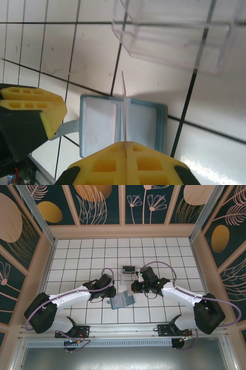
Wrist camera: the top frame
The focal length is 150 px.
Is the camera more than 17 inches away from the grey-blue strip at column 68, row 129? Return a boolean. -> False
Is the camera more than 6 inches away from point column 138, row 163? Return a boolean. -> False
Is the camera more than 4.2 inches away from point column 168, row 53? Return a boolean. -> True
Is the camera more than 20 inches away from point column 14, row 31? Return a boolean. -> False
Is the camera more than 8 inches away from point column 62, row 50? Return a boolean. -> True
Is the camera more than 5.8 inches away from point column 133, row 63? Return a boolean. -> True
